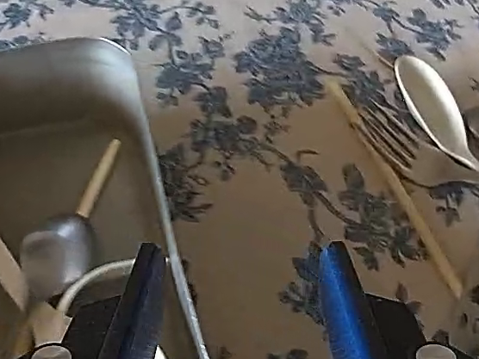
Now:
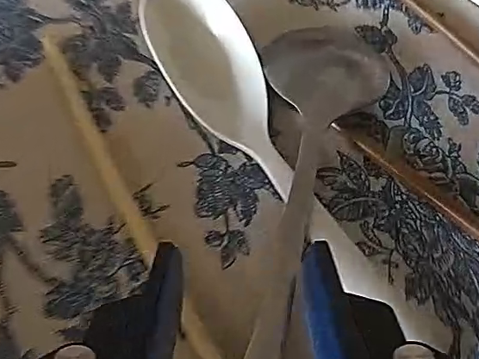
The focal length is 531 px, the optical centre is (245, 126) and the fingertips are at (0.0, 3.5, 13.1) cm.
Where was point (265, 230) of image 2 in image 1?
[468, 210]
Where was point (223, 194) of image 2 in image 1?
[443, 188]
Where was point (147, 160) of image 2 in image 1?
[400, 163]
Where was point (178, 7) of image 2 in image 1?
[421, 79]
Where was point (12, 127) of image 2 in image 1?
[310, 132]
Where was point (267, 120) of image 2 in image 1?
[469, 151]
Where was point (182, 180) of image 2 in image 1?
[421, 177]
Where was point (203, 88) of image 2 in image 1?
[436, 127]
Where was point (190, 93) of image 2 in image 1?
[430, 129]
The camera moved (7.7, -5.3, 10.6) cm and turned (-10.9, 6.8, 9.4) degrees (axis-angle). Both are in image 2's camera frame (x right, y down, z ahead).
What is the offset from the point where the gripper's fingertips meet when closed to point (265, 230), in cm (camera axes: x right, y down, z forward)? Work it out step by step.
Same point in image 1: (468, 210)
Lens distortion: large, but it has little effect on this depth
Corrected for the turn = (468, 210) rotated by (10.9, -6.8, -9.4) degrees = (398, 77)
Parallax in y = 77 - 230 = -153 px
Pixels from centre = 77 - 126 = -49 px
Depth = (focal length * move down - pixels from centre * move ahead) / parallax = (531 * (-5.3) - (-49) * 10.6) / (-153) = (-2814.3 - (-519.4)) / (-153) = -2294.9 / (-153) = 15.0 cm
Right of the camera = (x - centre x) * depth / focal length = (265 - 245) * 15.0 / 531 = 0.6 cm
Down from the camera = (y - centre y) * depth / focal length = (230 - 126) * 15.0 / 531 = 2.9 cm
From the fingertips = (right, down, depth) - fingertips = (0.6, 2.9, 15.0) - (0.0, 3.5, 13.1) = (0.6, -0.6, 1.9) cm
Between the fingers? no
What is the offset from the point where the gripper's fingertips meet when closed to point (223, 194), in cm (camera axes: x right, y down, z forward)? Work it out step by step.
Same point in image 1: (443, 188)
Lens distortion: too large to triangulate
Depth: about 15.8 cm
Right of the camera = (x - centre x) * depth / focal length = (223 - 245) * 15.8 / 531 = -0.7 cm
Down from the camera = (y - centre y) * depth / focal length = (194 - 126) * 15.8 / 531 = 2.0 cm
From the fingertips = (right, down, depth) - fingertips = (-0.7, 2.0, 15.8) - (0.0, 3.5, 13.1) = (-0.7, -1.5, 2.7) cm
Between the fingers? no
